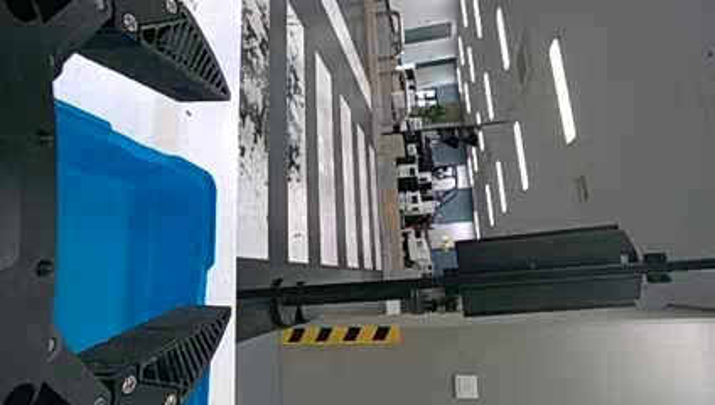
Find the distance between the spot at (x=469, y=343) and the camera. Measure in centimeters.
211.6 centimeters
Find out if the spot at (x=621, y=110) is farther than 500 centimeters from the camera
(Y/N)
N
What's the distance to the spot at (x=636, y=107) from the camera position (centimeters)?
281.7 centimeters
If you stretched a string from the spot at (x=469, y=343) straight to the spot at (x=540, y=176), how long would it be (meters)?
3.372 meters
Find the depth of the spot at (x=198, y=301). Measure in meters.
0.436 meters
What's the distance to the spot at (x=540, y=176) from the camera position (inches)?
188.4 inches
